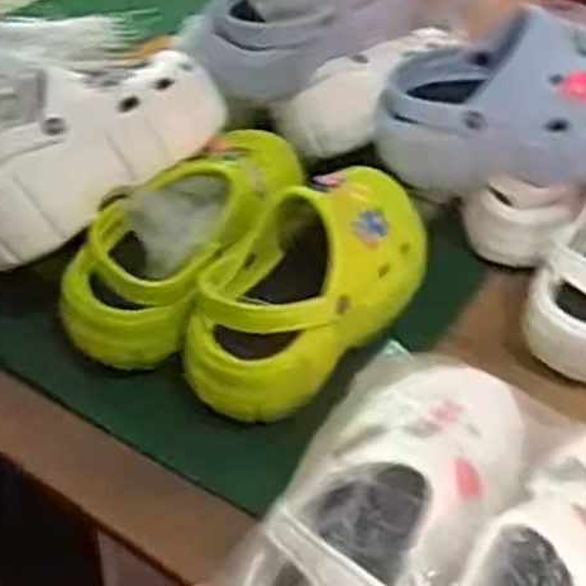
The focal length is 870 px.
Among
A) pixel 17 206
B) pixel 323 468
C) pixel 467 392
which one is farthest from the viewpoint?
pixel 17 206

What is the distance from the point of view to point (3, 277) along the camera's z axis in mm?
725

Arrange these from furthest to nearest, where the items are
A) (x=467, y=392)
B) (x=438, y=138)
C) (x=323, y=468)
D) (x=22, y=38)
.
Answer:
(x=22, y=38), (x=438, y=138), (x=467, y=392), (x=323, y=468)

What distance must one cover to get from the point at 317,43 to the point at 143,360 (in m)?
0.323

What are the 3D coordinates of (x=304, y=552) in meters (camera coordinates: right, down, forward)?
(0.006, 0.133, 0.448)

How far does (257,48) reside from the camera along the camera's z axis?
2.425 ft

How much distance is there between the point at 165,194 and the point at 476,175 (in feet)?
0.825

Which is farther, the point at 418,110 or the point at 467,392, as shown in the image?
the point at 418,110

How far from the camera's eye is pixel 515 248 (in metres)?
0.746

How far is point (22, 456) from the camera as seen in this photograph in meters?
0.624

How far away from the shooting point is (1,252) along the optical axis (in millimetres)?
620

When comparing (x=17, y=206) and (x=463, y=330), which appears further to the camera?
(x=463, y=330)

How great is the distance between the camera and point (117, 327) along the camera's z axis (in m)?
0.625

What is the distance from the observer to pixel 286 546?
1.504ft

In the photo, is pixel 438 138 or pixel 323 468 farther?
pixel 438 138

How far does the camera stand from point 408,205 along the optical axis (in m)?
0.719

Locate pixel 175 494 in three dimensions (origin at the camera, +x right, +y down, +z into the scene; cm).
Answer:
(-8.0, 13.7, 60.0)

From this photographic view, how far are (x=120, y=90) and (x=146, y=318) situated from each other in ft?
0.598

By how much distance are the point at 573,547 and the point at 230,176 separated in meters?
0.370

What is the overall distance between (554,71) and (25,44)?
1.964 ft

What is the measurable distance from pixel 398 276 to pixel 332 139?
18.4 centimetres

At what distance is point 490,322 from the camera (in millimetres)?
693

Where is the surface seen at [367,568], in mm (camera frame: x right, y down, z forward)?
(36, 134, 424)
